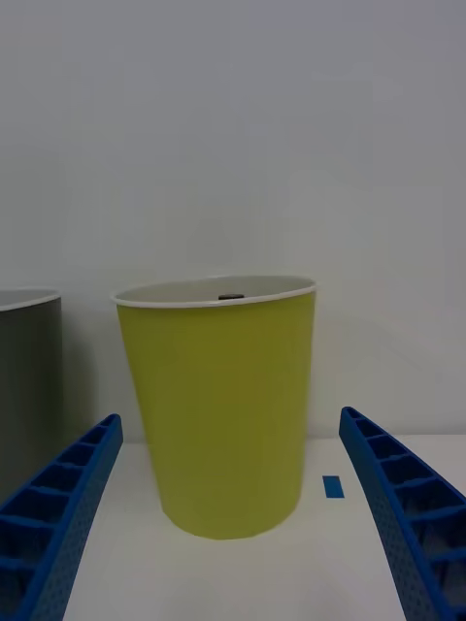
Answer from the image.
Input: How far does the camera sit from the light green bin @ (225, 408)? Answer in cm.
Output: About 32.6 centimetres.
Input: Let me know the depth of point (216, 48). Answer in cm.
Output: About 42.7 centimetres.
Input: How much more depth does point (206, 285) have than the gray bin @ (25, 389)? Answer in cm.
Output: About 7.3 centimetres.
